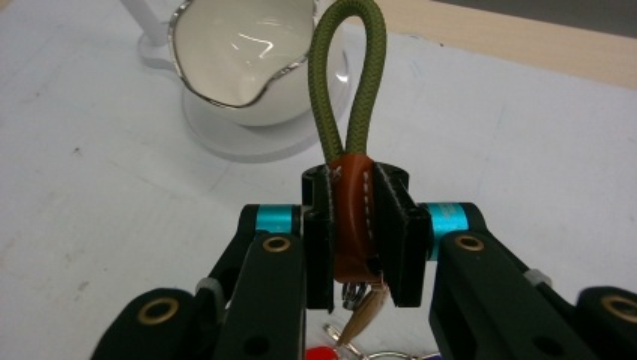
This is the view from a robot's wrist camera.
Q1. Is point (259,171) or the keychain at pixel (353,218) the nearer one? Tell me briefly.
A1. Pretty sure it's the keychain at pixel (353,218).

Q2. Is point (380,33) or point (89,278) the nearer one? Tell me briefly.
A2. Pretty sure it's point (380,33).

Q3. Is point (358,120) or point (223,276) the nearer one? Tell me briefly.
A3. Pretty sure it's point (223,276).

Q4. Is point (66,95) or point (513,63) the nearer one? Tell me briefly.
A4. Pretty sure it's point (513,63).

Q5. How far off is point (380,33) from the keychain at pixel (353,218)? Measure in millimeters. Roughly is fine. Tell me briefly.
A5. Best guess: 63 mm.

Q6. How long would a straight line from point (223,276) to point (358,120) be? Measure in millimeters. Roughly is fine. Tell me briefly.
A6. Around 67 mm.

